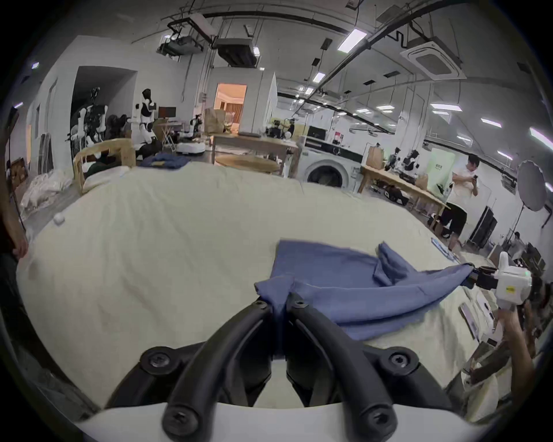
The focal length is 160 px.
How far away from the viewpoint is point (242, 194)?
637mm

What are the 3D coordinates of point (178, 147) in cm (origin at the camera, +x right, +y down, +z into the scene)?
(-222.2, -167.1, 303.2)

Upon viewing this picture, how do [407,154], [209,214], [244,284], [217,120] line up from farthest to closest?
[407,154], [217,120], [209,214], [244,284]

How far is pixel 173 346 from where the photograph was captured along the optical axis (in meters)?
0.156

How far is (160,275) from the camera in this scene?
0.249 meters

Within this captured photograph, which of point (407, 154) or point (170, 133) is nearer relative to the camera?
point (170, 133)

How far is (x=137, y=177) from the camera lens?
566mm

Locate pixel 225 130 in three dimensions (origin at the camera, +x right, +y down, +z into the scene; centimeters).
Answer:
(-53.5, -95.9, 149.9)

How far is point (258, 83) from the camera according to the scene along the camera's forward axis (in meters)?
4.413

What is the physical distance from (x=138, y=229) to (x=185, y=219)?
137 mm

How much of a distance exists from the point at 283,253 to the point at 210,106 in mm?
6549

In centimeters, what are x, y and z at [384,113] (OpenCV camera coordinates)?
(521.3, -522.8, 567.1)

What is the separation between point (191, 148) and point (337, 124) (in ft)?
21.518

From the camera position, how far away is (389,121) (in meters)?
5.862

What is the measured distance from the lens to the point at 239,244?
1.249 ft

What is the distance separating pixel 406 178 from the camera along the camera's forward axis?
1.807m

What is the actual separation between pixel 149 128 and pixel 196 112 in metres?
2.851

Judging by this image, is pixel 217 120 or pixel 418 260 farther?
pixel 217 120

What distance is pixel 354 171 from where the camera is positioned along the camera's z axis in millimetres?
1389

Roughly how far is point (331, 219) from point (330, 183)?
1.017 metres

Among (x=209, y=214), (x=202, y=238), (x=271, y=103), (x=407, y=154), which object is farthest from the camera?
(x=271, y=103)

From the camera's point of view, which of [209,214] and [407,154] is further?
[407,154]

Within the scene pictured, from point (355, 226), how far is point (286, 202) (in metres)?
0.296
